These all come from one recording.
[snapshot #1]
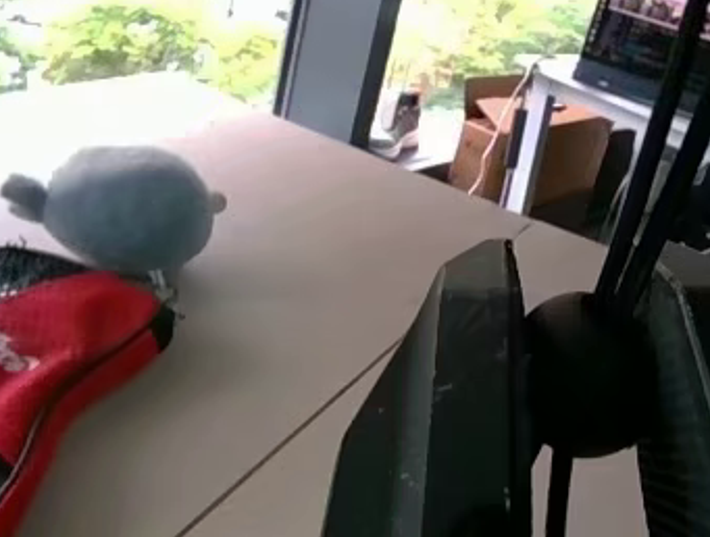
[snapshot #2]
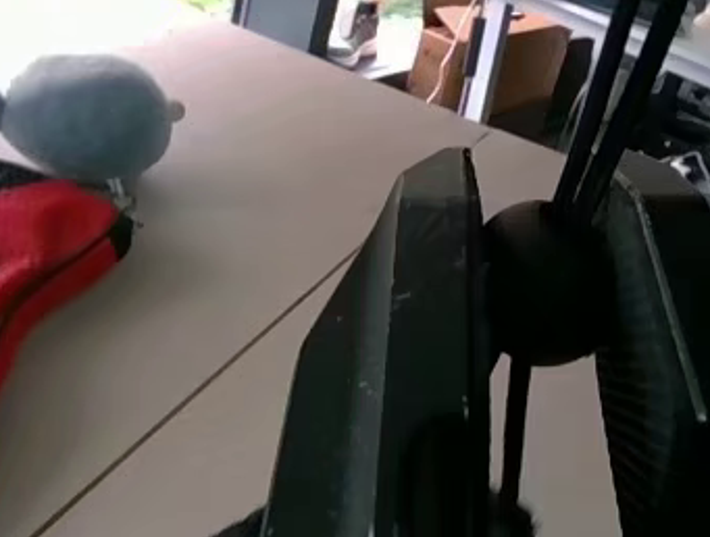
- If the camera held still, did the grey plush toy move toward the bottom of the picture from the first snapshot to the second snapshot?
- no
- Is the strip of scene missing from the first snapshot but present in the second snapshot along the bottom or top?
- bottom
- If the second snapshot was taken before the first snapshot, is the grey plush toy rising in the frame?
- no
